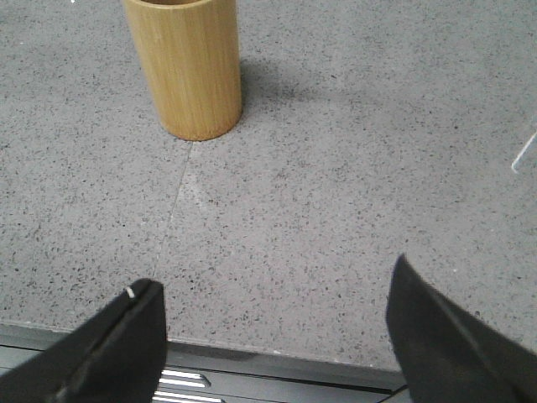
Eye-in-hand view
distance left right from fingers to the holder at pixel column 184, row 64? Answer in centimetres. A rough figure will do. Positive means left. 6
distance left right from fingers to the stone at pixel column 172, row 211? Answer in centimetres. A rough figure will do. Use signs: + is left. 8
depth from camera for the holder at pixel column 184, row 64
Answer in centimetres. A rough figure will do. 30
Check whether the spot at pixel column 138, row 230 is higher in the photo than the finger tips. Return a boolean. True
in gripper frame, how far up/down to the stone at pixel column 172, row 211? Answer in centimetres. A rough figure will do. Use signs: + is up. -6
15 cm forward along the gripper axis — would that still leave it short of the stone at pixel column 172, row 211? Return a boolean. True
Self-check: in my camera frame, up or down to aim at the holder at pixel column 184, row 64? up
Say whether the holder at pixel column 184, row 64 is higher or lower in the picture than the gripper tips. Higher
